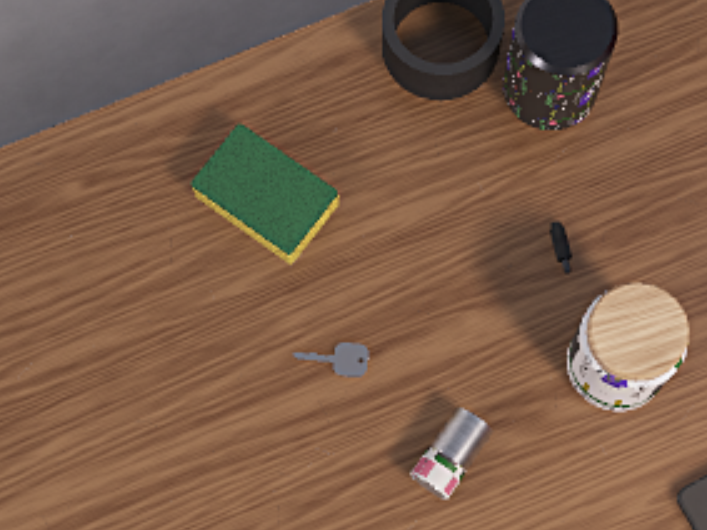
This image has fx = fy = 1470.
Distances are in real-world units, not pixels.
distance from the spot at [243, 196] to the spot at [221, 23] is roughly 78.9 centimetres
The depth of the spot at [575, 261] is 113.6 centimetres.
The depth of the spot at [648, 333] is 101.2 centimetres.
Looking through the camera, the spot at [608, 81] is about 118.0 centimetres away.
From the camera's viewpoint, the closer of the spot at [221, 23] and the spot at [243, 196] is the spot at [243, 196].
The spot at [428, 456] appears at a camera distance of 106.5 centimetres.
